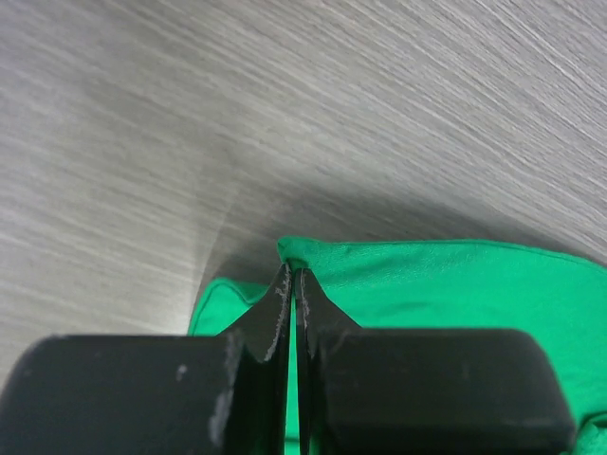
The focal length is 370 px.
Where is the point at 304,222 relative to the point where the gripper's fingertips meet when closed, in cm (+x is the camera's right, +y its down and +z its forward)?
(0.4, -2.3, 7.7)

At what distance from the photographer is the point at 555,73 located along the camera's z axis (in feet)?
0.80

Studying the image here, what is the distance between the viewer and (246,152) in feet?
0.68

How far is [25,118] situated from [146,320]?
0.12 meters

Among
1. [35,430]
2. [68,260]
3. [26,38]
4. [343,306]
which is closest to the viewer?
[35,430]

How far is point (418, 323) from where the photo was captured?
0.868ft

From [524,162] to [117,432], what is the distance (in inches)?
11.30

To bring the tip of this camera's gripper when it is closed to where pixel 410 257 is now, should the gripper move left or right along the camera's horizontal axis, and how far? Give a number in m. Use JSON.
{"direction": "right", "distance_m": 0.072}

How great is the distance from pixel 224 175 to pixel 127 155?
5.0 cm

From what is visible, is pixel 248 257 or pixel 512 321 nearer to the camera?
pixel 248 257

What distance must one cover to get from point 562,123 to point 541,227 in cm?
7.3

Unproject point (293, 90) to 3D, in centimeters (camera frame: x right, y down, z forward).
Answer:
(-0.6, -7.7, 20.5)

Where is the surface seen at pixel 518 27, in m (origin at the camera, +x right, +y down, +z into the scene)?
(0.133, -0.125, 0.228)

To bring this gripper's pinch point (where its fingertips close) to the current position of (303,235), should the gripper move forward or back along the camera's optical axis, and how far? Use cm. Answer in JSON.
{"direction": "forward", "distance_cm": 7.9}

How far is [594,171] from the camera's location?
10.66 inches

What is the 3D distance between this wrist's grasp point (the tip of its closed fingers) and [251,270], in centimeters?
8.2

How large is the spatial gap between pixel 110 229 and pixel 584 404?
1.360 ft

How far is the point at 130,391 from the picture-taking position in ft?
0.10

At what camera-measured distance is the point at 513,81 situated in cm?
23.6

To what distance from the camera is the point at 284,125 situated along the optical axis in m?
0.21

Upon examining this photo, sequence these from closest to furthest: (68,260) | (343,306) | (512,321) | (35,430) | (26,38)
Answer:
(35,430), (26,38), (68,260), (343,306), (512,321)

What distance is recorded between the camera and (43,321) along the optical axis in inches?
8.04

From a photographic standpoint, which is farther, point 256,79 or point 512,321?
point 512,321

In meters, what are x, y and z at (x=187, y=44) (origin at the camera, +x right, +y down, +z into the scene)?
(-0.059, -0.094, 0.187)

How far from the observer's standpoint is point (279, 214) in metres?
0.22

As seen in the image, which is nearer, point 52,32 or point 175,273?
point 52,32

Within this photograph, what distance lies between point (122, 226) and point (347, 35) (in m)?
0.16
